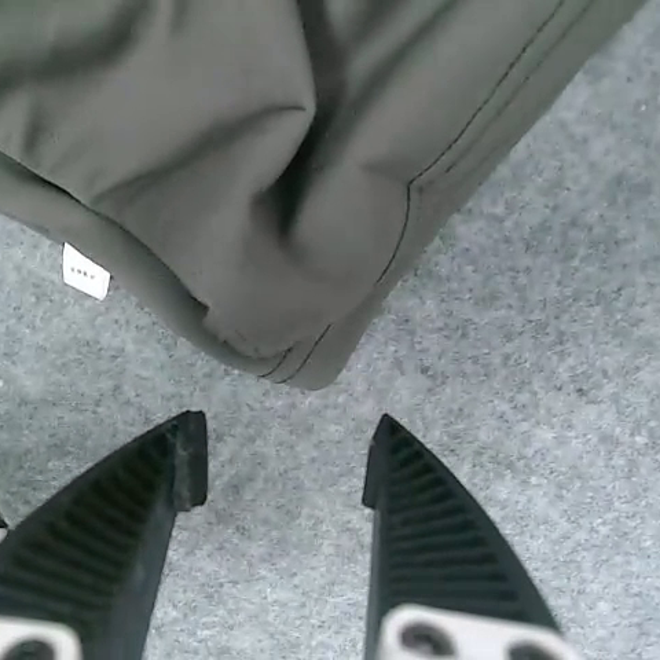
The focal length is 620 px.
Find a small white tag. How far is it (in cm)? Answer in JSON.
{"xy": [84, 272], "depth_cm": 18.9}
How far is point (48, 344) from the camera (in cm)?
19.8
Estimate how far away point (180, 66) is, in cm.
16.9
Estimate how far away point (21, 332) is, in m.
0.196
